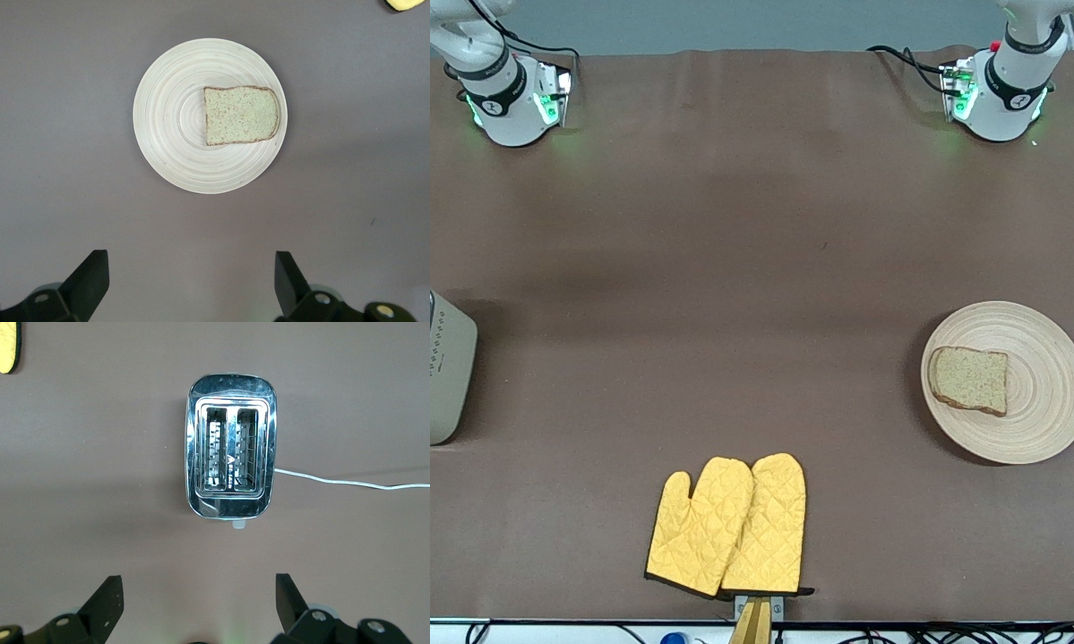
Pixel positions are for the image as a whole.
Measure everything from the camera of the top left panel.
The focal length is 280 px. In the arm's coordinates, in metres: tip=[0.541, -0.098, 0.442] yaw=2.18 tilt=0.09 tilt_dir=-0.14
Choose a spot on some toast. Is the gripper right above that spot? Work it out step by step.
Toast: pixel (240, 116)
Spot straight below the gripper: (217, 158)
Offset right in the image ~ 0.046 m
Offset up in the image ~ 0.086 m
Image right, in the arm's axes = (cos(yaw), sin(yaw)) = (cos(2.18), sin(2.18)) = (-0.572, 0.820)
Image up, in the arm's axes = (-sin(yaw), cos(yaw)) = (-0.820, -0.572)
Move = offset right * image right + offset up * image up = 0.046 * (-0.572, 0.820) + 0.086 * (-0.820, -0.572) = (-0.097, -0.011) m
New position = tip + move = (0.541, -0.098) + (-0.097, -0.011) = (0.444, -0.109) m
Distance to move = sqrt((-0.097)**2 + (-0.011)**2) = 0.098 m
Lined up (within 0.02 m)? 0.098 >= 0.02, so no
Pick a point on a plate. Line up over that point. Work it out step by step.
Plate: pixel (167, 128)
Spot straight below the gripper: (217, 158)
Offset right in the image ~ -0.104 m
Offset up in the image ~ 0.063 m
Image right, in the arm's axes = (cos(yaw), sin(yaw)) = (cos(2.18), sin(2.18)) = (-0.572, 0.820)
Image up, in the arm's axes = (-sin(yaw), cos(yaw)) = (-0.820, -0.572)
Move = offset right * image right + offset up * image up = -0.104 * (-0.572, 0.820) + 0.063 * (-0.820, -0.572) = (0.008, -0.121) m
New position = tip + move = (0.541, -0.098) + (0.008, -0.121) = (0.549, -0.219) m
Distance to move = sqrt(0.008**2 + (-0.121)**2) = 0.121 m
Lined up before the move (within 0.02 m)? 0.121 >= 0.02, so no
